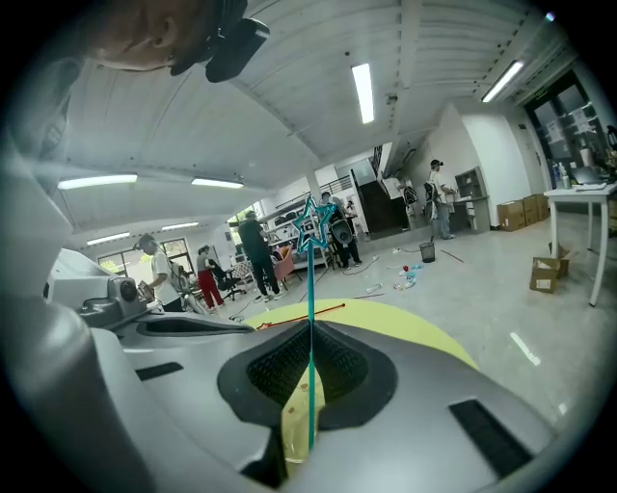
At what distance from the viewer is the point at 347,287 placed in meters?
2.256

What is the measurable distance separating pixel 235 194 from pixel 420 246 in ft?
15.865

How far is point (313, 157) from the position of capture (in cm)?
329.4

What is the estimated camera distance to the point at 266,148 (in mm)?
2624

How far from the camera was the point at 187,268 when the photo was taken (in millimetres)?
4996

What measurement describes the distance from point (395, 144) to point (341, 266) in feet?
12.502

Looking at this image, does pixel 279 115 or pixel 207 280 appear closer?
pixel 279 115

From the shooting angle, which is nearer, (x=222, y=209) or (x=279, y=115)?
(x=279, y=115)

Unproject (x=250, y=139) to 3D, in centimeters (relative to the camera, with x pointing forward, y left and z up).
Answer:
(217.4, 112.1, 200.6)

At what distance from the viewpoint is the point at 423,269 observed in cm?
185.9

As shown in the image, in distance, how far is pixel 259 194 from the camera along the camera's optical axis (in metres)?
4.560

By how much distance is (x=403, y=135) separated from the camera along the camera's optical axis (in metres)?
2.841

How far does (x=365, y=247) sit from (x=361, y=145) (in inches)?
109.44

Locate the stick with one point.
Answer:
(309, 289)

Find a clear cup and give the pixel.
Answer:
(296, 419)

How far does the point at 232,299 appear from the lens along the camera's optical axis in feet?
11.391

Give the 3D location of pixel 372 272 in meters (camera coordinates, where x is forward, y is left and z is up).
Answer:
(2.443, -1.084, -0.437)

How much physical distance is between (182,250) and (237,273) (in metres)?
3.502

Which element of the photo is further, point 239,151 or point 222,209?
point 222,209
